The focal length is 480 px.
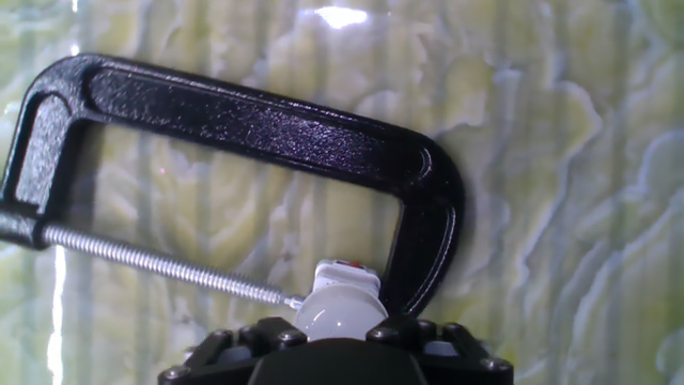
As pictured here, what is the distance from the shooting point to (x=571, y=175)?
32.4 cm

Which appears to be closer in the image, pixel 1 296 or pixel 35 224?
pixel 35 224

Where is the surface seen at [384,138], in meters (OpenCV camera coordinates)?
(0.025, -0.032, 0.312)

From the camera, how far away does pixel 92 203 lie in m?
0.328

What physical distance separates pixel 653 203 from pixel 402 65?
191 millimetres

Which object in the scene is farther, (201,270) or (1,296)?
(1,296)

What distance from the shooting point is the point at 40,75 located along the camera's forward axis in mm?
315

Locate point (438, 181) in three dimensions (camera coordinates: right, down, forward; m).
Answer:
(0.060, -0.004, 0.311)

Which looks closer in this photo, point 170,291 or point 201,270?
point 201,270

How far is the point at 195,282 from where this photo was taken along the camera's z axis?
0.309 meters

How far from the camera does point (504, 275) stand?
327 mm

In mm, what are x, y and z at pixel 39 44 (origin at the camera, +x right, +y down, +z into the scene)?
(-207, -97, 327)

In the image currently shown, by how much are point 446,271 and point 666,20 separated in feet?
0.728

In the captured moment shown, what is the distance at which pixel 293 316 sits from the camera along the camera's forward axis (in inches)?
12.94

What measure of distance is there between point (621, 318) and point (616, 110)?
5.47 inches

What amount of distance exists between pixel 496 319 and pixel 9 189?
32.9cm

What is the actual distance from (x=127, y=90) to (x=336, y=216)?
0.159 m

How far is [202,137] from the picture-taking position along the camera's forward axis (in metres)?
0.313

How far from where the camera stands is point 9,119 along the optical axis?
328 millimetres

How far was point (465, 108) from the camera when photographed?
0.324 m

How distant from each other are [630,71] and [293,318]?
0.916 feet
